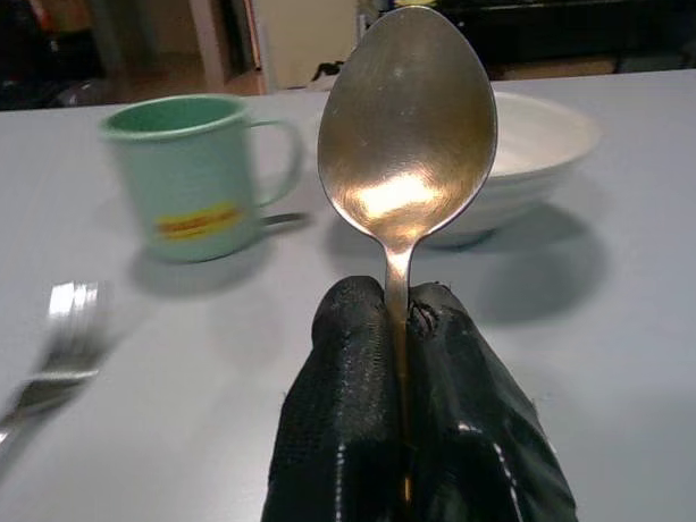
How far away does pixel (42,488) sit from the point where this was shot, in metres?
0.157 m
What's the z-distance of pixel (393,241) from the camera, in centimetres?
11.6 cm
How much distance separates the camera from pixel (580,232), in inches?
10.9 in
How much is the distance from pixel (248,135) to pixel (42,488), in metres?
0.197 m
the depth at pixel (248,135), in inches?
10.8 in
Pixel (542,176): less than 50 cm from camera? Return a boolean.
True
